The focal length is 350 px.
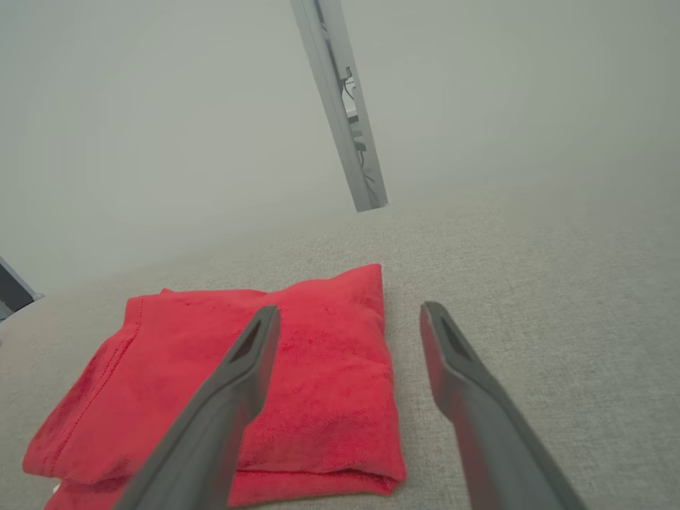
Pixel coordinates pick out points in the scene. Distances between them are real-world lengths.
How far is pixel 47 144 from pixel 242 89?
17.82 inches

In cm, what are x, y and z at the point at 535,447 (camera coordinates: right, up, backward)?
(3.5, -3.5, -5.9)

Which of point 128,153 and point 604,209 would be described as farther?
point 128,153

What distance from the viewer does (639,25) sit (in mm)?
519

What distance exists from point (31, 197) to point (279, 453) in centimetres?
98.3

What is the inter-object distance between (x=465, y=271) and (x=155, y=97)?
67.6 cm

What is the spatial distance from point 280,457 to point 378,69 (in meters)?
0.617

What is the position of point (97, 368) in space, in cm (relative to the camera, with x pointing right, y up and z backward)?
(-15.9, -7.4, -22.3)

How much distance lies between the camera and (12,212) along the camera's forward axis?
2.769 feet

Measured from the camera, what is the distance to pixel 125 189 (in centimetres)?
77.9

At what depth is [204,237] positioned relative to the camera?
819 millimetres

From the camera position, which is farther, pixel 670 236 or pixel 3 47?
pixel 3 47

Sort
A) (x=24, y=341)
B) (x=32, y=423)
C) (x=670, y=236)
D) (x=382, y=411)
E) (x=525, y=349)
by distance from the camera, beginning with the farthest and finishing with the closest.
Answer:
(x=24, y=341) > (x=32, y=423) > (x=670, y=236) > (x=525, y=349) > (x=382, y=411)

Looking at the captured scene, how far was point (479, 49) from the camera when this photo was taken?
57.2 centimetres

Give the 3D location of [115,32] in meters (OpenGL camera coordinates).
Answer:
(-0.390, 0.384, -0.626)

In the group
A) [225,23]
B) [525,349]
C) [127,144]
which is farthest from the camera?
[127,144]

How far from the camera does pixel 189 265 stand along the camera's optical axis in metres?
0.450

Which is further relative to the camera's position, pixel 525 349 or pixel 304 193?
pixel 304 193

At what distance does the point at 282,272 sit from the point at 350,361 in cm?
18.7

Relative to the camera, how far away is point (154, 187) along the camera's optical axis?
769 mm

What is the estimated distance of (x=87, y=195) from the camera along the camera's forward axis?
79.8 cm

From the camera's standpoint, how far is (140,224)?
82.1 centimetres

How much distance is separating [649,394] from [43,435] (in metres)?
0.308
